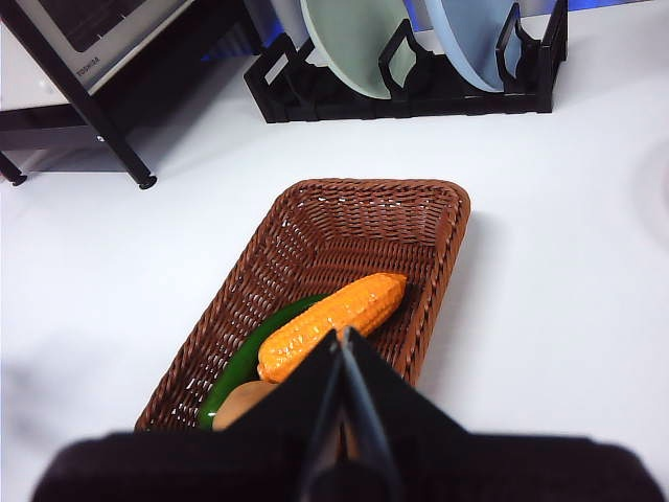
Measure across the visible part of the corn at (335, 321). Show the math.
Actual span ~ 13.3 cm
Endpoints: (258, 366), (405, 282)
Apparent span = sqrt((405 - 258)**2 + (366 - 282)**2) = 169 px
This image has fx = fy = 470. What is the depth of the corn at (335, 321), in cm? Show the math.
Distance = focal length * actual span / apparent span = 470 * 13.3 / 169 = 37.0 cm
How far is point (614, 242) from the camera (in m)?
0.398
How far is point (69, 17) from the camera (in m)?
0.566
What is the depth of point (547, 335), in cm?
36.3
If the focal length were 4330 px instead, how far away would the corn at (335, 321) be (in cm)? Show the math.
Distance = focal length * actual span / apparent span = 4330 * 13.3 / 169 = 340.8 cm
